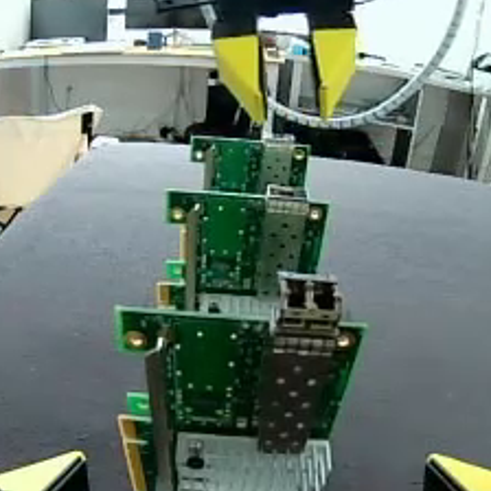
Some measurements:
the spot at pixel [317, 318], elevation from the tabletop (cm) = 15.8
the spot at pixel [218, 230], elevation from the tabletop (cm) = 13.4
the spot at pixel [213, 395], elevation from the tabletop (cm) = 12.2
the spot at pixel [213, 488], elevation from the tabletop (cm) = 7.9
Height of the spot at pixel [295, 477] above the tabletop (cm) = 9.0
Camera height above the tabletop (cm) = 22.2
